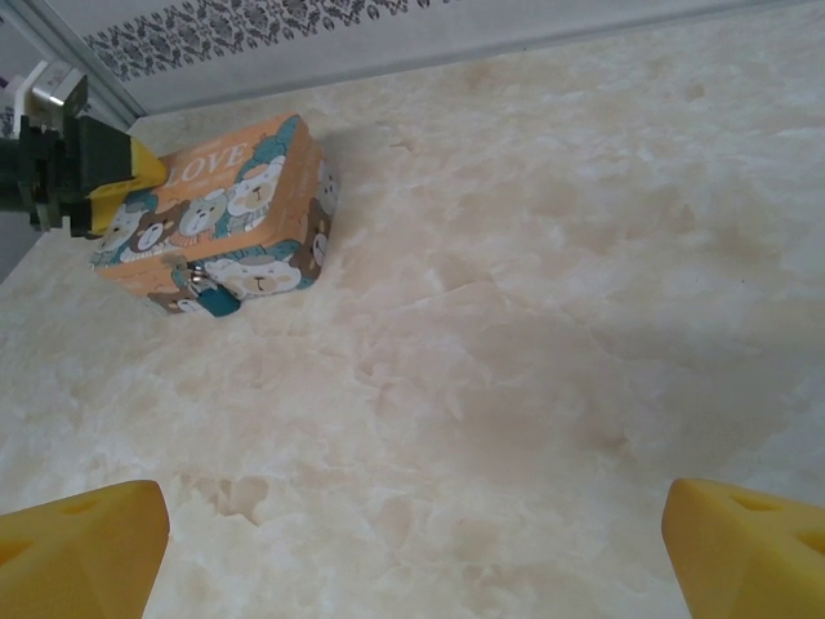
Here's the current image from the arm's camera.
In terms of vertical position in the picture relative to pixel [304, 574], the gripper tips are further up.
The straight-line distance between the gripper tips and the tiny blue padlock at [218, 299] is 34.6 cm.
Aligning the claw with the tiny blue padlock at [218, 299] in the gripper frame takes 15.3 cm left and 9.1 cm down.
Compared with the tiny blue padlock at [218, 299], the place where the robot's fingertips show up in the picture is lower.
